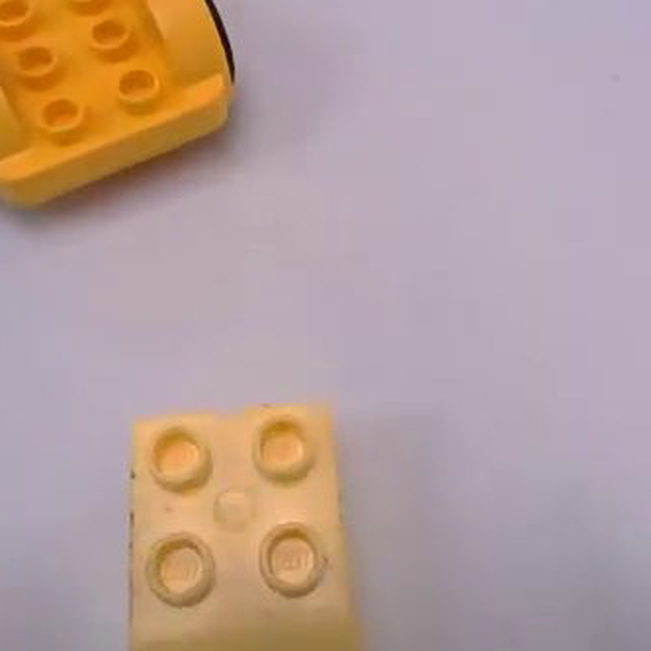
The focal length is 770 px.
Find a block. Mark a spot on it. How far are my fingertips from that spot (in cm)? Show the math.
Where the fingertips would meet: at (283, 532), depth: about 9.5 cm
Block: at (243, 622), depth: about 10.6 cm
Ahead = object depth - fingertip depth = 10.6 - 9.5 = 1.1 cm
Right of the fingertips: about -0.5 cm
Down from the fingertips: about 1.7 cm
Straight-line distance = sqrt(ahead^2 + right^2 + down^2) = sqrt(1.1^2 + (-0.5)^2 + 1.7^2) = 2.1 cm
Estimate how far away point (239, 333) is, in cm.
15.2
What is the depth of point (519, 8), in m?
0.20
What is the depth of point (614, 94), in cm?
18.1
